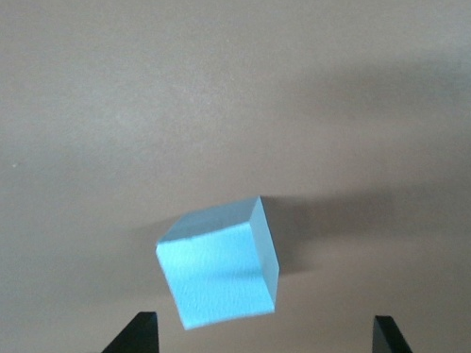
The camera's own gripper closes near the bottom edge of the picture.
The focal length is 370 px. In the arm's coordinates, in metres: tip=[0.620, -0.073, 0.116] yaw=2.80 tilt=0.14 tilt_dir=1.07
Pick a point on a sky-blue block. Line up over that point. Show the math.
Sky-blue block: pixel (217, 260)
Going straight down, the gripper lands at: (274, 275)
Error right in the picture ≈ -0.031 m
Error up in the picture ≈ 0.016 m
Picture right, in the arm's axes = (cos(yaw), sin(yaw)) = (cos(2.80), sin(2.80)) = (-0.942, 0.335)
Picture up, in the arm's axes = (-sin(yaw), cos(yaw)) = (-0.335, -0.942)
Move = error right * picture right + error up * picture up = -0.031 * (-0.942, 0.335) + 0.016 * (-0.335, -0.942) = (0.024, -0.025) m
New position = tip + move = (0.620, -0.073) + (0.024, -0.025) = (0.644, -0.098) m
Length of the move = sqrt(0.024^2 + (-0.025)^2) = 0.035 m
Lined up before moving (within 0.02 m)? 0.035 >= 0.02, so no
